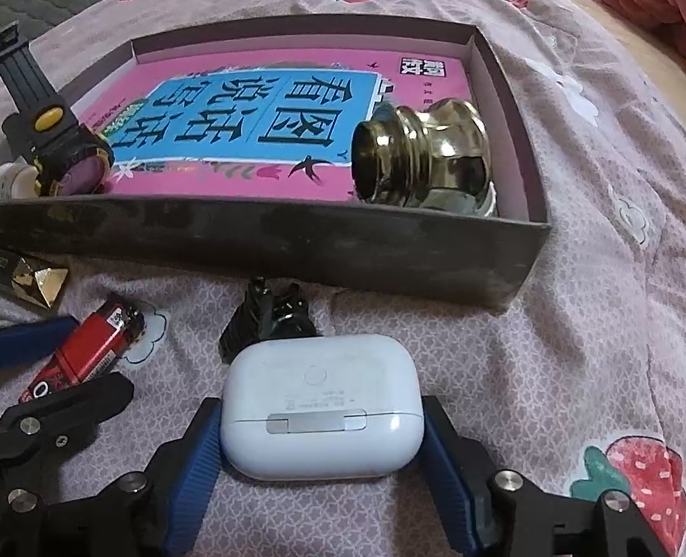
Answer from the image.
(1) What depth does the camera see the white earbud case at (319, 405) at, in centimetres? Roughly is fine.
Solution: 10 cm
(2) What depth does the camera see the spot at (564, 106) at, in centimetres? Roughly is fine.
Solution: 21 cm
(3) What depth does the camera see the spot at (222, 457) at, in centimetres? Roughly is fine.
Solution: 11 cm
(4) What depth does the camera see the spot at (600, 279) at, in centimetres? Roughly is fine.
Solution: 13 cm
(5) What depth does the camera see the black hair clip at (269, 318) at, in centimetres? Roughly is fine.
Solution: 12 cm
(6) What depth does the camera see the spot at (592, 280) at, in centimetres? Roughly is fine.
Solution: 13 cm
